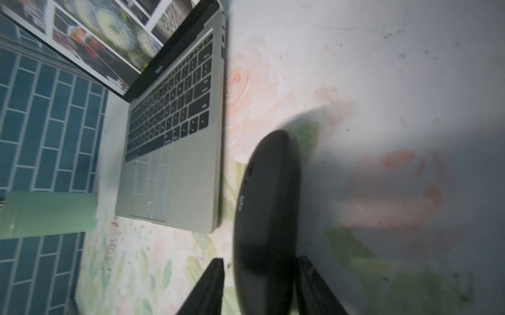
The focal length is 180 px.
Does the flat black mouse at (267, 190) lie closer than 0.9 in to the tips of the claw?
No.

